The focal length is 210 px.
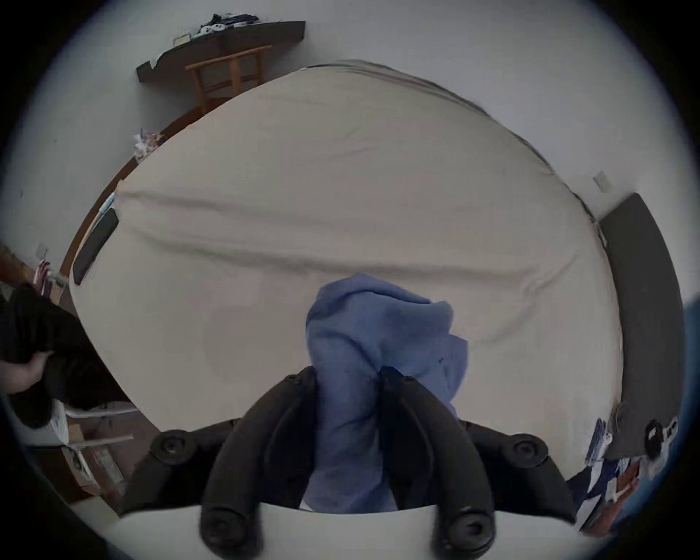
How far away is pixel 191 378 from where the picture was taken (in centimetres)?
16.5

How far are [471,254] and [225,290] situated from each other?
34.1cm

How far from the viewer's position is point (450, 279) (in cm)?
25.9

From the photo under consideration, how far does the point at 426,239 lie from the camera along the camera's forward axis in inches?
10.90

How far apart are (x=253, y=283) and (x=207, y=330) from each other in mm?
76

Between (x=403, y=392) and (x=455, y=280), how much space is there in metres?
0.23

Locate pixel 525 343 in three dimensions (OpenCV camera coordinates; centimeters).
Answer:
(28.8, 10.4, 25.1)

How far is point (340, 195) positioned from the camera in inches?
10.98

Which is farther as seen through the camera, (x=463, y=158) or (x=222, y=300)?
(x=463, y=158)

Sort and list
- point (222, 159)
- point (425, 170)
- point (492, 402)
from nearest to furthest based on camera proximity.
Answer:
point (492, 402), point (222, 159), point (425, 170)

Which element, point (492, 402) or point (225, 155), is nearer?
point (492, 402)

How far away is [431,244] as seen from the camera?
0.28m

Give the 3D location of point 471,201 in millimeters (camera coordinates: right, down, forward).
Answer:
(235, -155, 338)

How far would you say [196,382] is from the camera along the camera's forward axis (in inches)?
6.51

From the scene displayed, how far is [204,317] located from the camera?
19.2 cm

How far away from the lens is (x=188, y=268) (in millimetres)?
205

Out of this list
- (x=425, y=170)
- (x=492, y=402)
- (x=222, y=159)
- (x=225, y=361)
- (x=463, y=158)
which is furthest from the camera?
(x=463, y=158)

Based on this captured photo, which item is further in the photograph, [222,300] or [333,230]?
[333,230]

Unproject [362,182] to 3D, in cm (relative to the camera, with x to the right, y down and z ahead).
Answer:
(1.9, -15.3, 29.8)

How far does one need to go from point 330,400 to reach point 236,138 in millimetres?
454

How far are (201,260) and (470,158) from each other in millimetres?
604

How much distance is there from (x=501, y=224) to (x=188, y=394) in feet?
1.85

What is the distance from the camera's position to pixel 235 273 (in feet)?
0.70
